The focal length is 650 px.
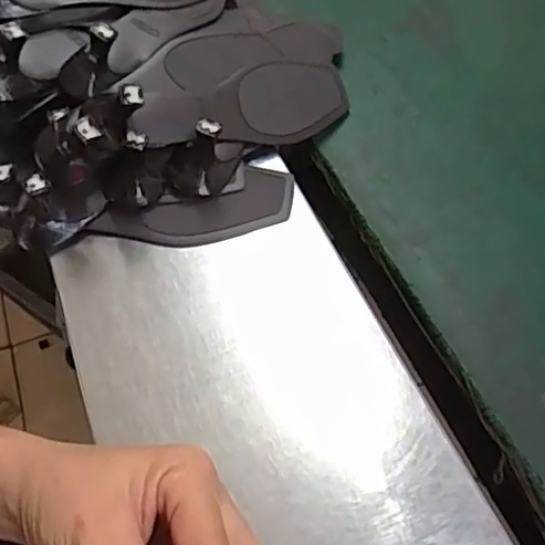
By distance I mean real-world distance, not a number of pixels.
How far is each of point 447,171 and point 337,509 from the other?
291 mm

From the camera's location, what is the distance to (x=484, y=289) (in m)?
0.475

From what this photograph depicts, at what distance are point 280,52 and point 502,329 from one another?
299mm

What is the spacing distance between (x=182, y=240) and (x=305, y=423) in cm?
16.5

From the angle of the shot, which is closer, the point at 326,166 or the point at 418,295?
the point at 418,295

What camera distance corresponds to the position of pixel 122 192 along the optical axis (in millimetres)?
497

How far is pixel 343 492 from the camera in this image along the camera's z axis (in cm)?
37.4

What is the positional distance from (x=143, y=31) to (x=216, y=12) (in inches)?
3.34

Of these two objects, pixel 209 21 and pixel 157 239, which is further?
pixel 209 21

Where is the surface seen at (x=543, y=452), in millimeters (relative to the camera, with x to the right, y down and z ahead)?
(165, 110, 405)

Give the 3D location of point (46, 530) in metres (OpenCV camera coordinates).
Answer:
(-0.089, 0.102, 0.258)

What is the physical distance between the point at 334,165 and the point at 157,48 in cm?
17.5

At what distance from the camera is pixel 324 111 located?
0.558 m

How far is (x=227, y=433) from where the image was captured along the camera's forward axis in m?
0.397

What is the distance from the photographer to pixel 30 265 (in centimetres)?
137.5

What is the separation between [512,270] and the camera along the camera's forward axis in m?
0.483

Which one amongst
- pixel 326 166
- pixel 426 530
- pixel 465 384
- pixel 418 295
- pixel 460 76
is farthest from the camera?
pixel 460 76

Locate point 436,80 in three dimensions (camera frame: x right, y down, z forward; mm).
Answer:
(150, -177, 598)

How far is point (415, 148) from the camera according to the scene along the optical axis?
0.553 m

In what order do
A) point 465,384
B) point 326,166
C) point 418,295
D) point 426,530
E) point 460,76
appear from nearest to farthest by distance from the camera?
point 426,530 → point 465,384 → point 418,295 → point 326,166 → point 460,76

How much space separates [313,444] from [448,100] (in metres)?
0.348

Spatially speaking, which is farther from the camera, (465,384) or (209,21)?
(209,21)

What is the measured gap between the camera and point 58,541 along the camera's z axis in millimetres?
254
